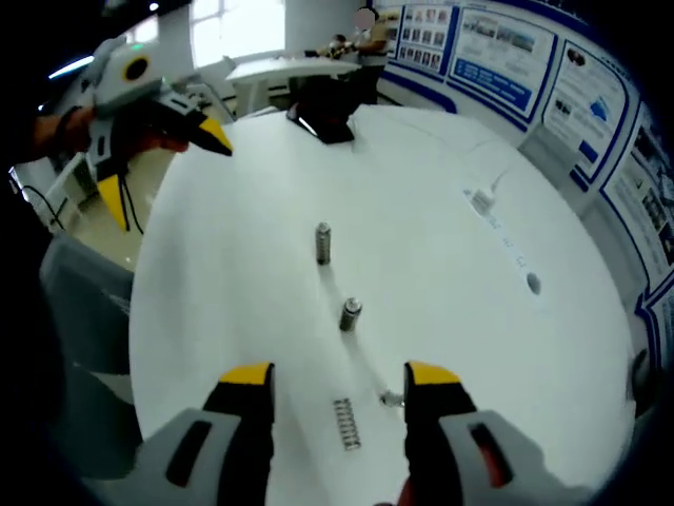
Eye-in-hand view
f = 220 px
**Question:** Please determine how far apart the point at (x=186, y=327) and the point at (x=440, y=163) are. (Unit: cm)
**Answer:** Just about 52.9cm.

**Question:** Please determine how far apart the table @ (x=441, y=275) and the spring @ (x=345, y=423) are. (Unit: cm)
**Answer:** Just about 20.2cm.

**Question:** Please determine how far apart the point at (x=400, y=97) and the point at (x=171, y=155) are. (Unit: cm)
**Answer:** Just about 326.2cm.

**Question:** Please determine how far apart the point at (x=347, y=209) and the point at (x=246, y=305) are. (Unit: cm)
**Answer:** Just about 18.6cm.

**Question:** Report the depth value at the table @ (x=441, y=275). (Unit: cm)
**Answer:** Close to 25.7cm.

